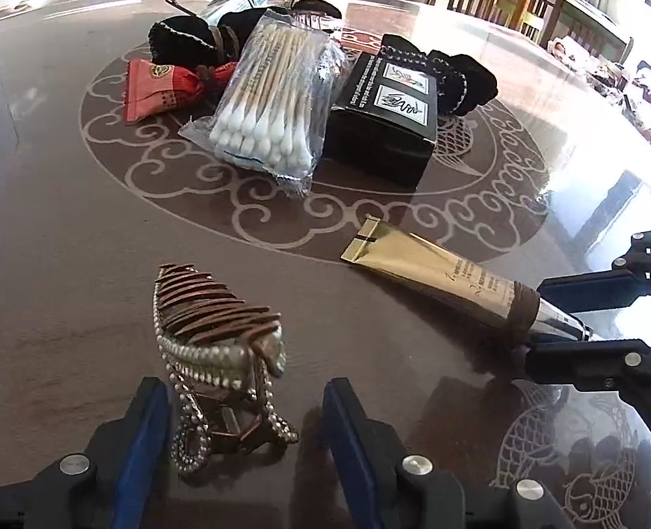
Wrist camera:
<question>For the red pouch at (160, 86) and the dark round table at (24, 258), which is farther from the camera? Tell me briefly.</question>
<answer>The red pouch sits farther back.</answer>
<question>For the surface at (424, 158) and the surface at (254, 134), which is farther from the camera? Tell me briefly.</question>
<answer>The surface at (424, 158) sits farther back.</answer>
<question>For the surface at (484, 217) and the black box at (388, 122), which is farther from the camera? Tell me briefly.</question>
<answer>The surface at (484, 217) sits farther back.</answer>
